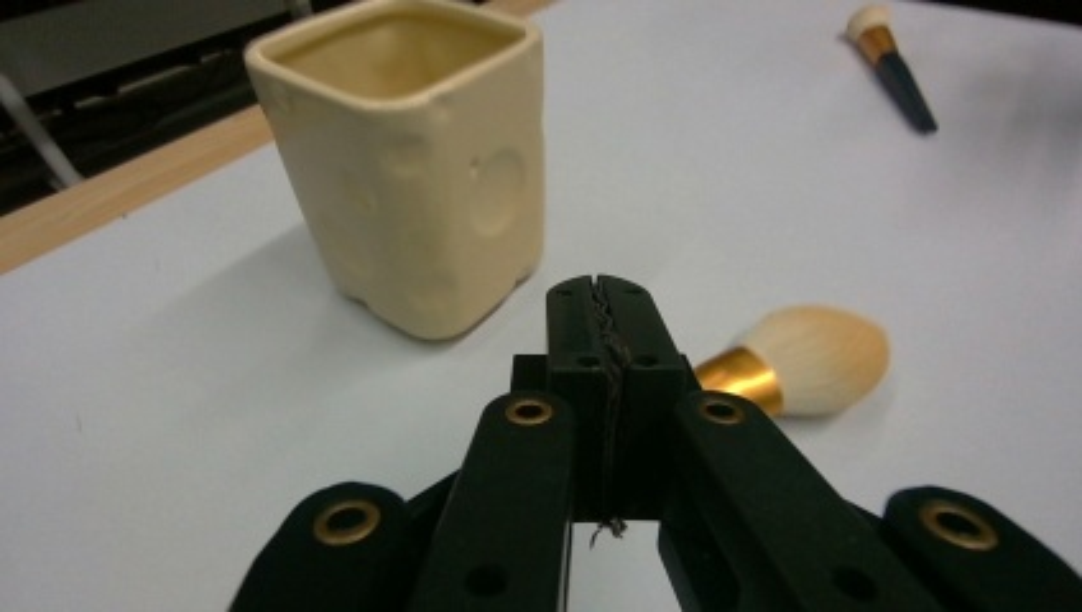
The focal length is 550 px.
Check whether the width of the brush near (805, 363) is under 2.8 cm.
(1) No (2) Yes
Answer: (1)
